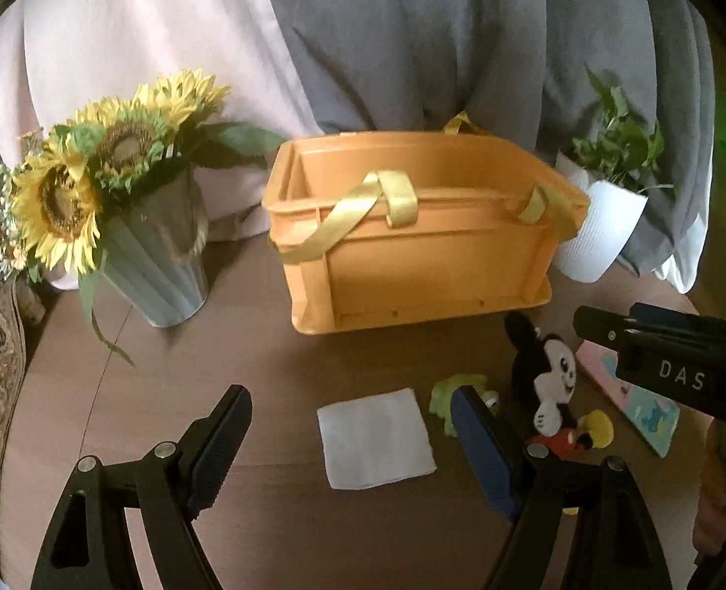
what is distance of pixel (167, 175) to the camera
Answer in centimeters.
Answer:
Around 21cm.
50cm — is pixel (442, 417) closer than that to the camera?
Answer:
yes
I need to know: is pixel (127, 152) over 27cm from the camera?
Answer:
no
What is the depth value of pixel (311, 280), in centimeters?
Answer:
That's 25cm.
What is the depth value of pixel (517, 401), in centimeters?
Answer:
Pixel (517, 401) sits about 23cm away.
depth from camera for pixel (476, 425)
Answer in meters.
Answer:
0.09m, roughly.
